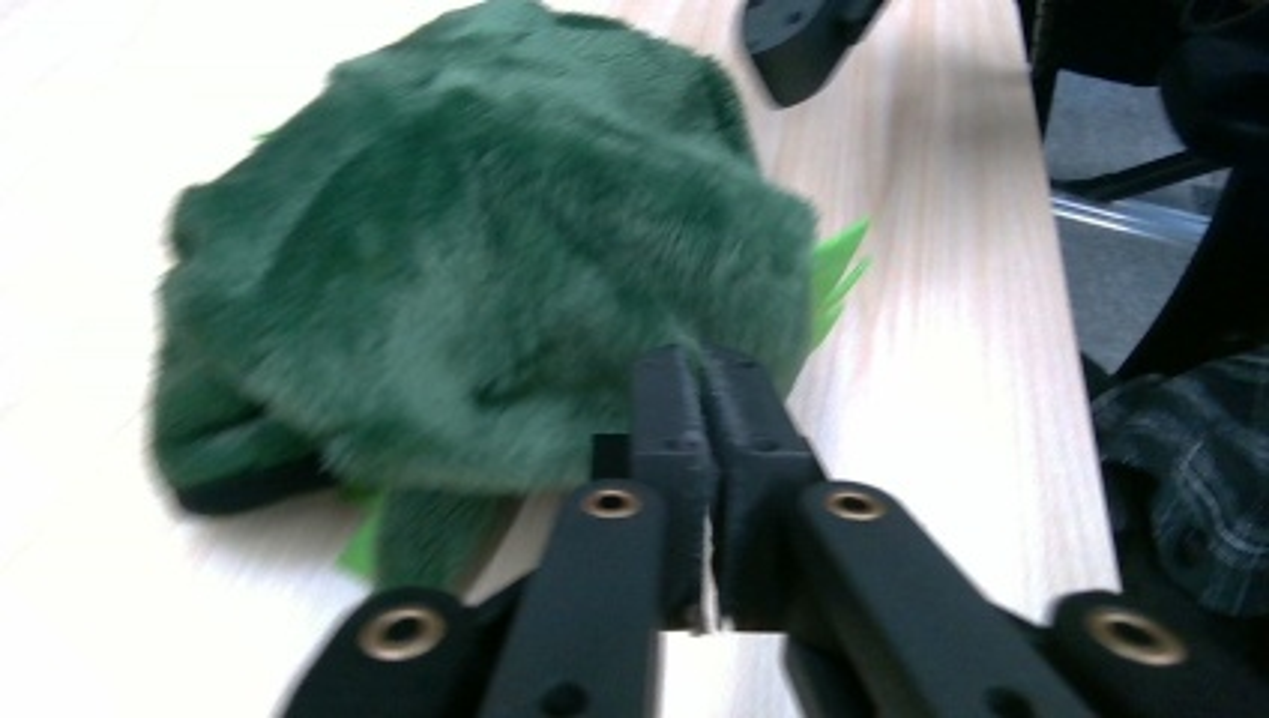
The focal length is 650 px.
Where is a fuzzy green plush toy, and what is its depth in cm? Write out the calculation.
Pixel: (504, 219)
Endpoints: (160, 464), (740, 121)
Apparent size = sqrt((740 - 160)^2 + (464 - 121)^2) = 674 px
Real size ≈ 15.5 cm
Depth = focal length * real size / apparent size = 650 * 15.5 / 674 = 14.9 cm
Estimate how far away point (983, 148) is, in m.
0.264
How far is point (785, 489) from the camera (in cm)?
7.8
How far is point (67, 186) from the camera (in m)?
0.209
